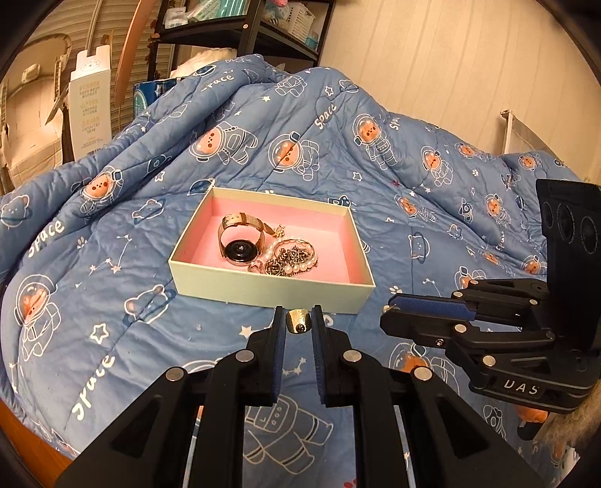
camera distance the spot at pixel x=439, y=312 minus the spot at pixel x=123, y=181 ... -13.8 centimeters
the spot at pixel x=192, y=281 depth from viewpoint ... 20.2 centimeters
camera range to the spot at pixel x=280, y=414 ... 14.9 centimeters
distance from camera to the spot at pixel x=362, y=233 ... 36.7 centimeters
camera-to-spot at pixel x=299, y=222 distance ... 34.0 centimeters
